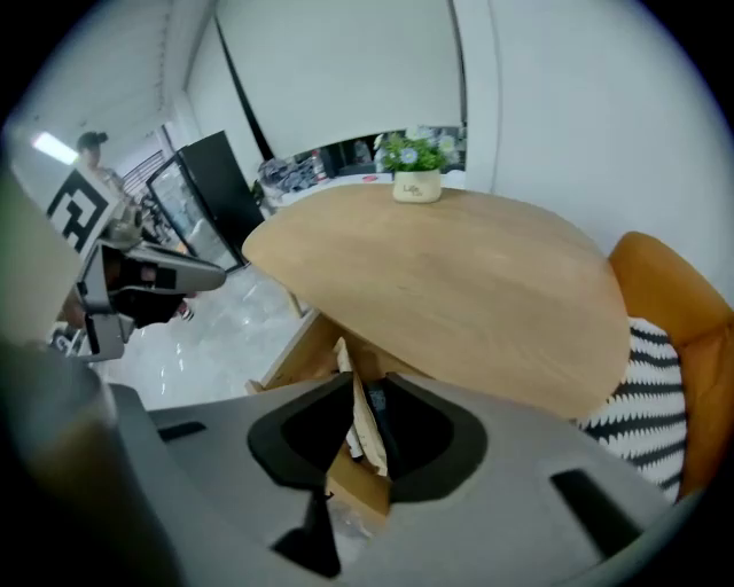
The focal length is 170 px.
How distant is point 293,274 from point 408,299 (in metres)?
0.215

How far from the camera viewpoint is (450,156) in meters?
0.300

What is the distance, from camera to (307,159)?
1.084 m

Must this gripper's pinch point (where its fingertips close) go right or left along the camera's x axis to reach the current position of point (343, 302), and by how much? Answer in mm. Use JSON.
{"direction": "left", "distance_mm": 28}

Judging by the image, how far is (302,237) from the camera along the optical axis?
1.311ft

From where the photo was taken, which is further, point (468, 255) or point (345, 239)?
point (345, 239)

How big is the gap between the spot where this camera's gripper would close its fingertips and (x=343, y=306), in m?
0.132

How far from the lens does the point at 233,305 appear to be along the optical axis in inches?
40.16

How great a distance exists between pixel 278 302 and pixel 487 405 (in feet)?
3.447

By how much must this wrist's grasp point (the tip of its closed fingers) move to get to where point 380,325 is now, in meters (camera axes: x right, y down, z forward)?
(0.021, -0.010, 0.097)

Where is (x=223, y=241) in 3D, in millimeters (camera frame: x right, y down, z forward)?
(-1160, -380, 1114)

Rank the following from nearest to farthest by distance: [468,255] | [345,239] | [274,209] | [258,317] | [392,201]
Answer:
[468,255], [345,239], [392,201], [258,317], [274,209]

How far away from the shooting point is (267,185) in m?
1.080

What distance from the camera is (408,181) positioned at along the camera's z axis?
1.229 ft

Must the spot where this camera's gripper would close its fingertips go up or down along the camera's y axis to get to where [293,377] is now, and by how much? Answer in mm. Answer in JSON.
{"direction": "down", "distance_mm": 106}

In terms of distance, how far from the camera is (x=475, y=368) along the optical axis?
147 mm

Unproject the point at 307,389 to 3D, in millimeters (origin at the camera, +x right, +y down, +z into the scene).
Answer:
(-32, 53, 81)

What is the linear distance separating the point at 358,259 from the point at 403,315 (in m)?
0.136

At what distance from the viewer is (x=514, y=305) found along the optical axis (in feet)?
0.587

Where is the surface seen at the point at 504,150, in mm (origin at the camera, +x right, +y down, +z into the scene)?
(407, -417, 355)

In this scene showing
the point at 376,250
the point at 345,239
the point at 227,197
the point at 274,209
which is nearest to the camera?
the point at 376,250

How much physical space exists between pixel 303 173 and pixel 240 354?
1.276 metres

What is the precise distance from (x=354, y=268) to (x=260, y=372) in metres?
0.730

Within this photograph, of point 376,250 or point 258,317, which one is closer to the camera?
point 376,250

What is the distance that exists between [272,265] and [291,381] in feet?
0.785

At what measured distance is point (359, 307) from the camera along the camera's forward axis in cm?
22.6

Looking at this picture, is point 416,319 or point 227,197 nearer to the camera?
point 416,319
